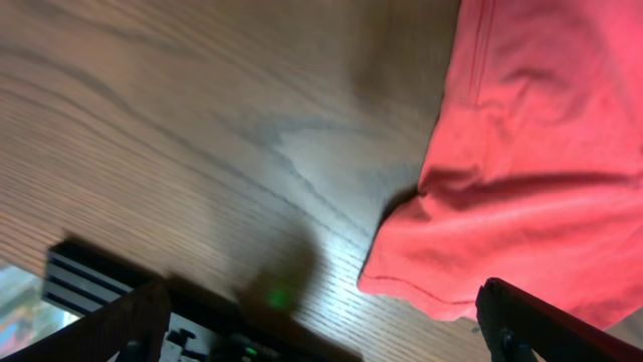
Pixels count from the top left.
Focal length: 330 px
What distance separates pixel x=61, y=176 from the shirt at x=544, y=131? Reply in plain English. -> The real-world distance between pixel x=61, y=176 and the shirt at x=544, y=131 is approximately 379 mm.
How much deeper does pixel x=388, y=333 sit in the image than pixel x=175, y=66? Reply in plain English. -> Measured from the camera, pixel x=388, y=333 sits behind pixel x=175, y=66 by 37 mm.
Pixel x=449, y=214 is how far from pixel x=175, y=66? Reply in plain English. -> The vector from pixel x=175, y=66 to pixel x=449, y=214 has a length of 227 mm.
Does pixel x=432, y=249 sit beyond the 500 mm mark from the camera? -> No.
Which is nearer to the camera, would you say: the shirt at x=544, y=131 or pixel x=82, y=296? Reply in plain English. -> Out of the shirt at x=544, y=131 and pixel x=82, y=296, closest to the camera is the shirt at x=544, y=131.
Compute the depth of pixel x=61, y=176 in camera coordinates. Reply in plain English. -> In this image, the depth of pixel x=61, y=176 is roughly 281 mm.
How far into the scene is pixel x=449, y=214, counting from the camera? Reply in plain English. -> The picture puts pixel x=449, y=214 at a depth of 234 mm.
